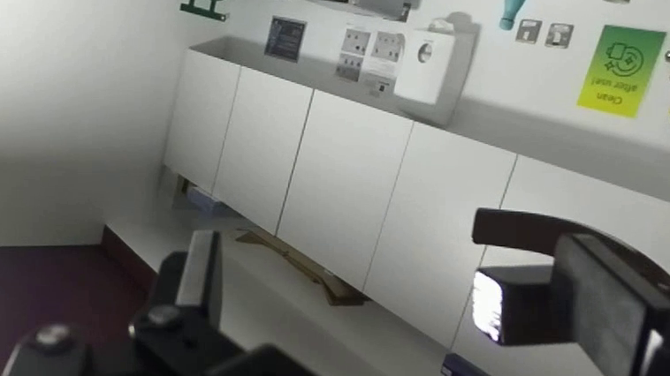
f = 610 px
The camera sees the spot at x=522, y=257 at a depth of 2.07 meters.
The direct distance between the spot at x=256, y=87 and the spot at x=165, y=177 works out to 0.99 meters.
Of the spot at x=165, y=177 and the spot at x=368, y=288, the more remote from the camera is the spot at x=165, y=177.
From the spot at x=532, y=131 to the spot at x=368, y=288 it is 0.88 meters.
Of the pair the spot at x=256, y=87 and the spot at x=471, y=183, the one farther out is the spot at x=256, y=87.
